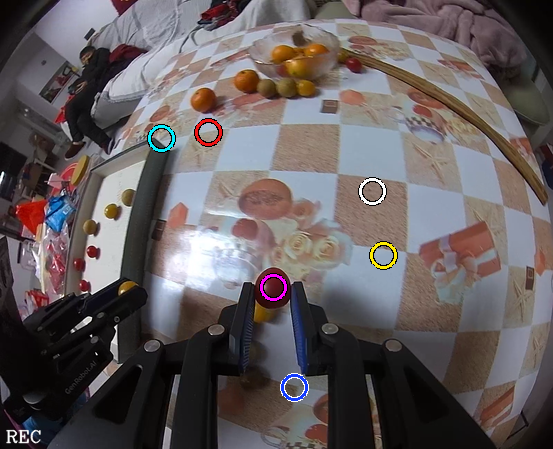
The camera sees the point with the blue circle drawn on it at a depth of 14.6 centimetres.
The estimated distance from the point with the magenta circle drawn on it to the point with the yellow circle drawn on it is 9.8 centimetres.
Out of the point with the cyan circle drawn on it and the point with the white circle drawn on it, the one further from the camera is the point with the cyan circle drawn on it.
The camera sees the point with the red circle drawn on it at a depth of 24.8 centimetres.
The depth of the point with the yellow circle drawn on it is 15.4 centimetres.
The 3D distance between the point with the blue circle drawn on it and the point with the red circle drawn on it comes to 30.2 centimetres.
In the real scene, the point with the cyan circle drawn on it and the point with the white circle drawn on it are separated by 31.1 centimetres, point to point.
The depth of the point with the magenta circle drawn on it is 11.5 centimetres.
